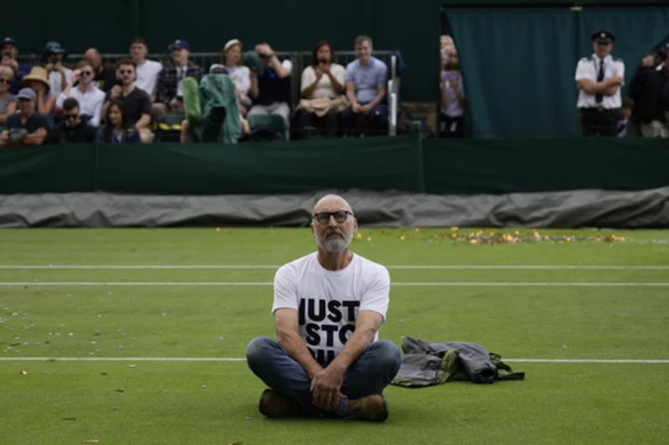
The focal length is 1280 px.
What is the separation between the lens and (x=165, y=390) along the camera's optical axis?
7.82m

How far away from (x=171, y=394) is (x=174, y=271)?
6.83 metres

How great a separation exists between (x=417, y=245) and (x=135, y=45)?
8.12 meters

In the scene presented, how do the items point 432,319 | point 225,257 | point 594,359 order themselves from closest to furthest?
1. point 594,359
2. point 432,319
3. point 225,257

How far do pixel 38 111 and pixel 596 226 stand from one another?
9456mm

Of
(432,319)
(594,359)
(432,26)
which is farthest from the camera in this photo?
(432,26)

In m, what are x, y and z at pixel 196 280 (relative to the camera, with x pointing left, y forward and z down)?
(1.48, 13.69, 0.62)

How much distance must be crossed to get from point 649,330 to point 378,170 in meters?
10.3

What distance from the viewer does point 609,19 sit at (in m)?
23.2

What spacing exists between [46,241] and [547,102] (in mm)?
9630

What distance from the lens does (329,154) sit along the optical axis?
2038 cm

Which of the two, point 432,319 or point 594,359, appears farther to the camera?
point 432,319

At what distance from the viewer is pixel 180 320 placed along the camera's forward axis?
10.8 metres

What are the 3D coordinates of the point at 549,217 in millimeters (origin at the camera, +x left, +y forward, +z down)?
(-3320, 19750, -72)

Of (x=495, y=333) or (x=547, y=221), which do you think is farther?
(x=547, y=221)

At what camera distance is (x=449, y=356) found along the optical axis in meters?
8.22

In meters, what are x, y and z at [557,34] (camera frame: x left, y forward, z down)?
(-4.02, 23.09, -3.39)

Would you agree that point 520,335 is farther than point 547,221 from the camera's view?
No

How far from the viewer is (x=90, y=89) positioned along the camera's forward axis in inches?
890

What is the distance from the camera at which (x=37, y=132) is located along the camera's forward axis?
69.7 feet

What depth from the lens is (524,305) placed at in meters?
11.7

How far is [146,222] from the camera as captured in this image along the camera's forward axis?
66.6ft

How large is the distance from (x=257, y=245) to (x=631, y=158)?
645 centimetres
